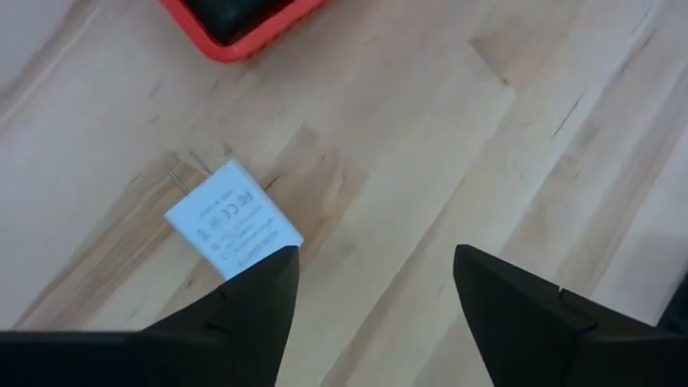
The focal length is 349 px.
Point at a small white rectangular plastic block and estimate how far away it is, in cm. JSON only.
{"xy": [233, 218], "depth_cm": 14.5}
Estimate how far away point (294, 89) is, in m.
0.169
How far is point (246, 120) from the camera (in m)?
0.164
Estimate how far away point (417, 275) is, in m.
0.194
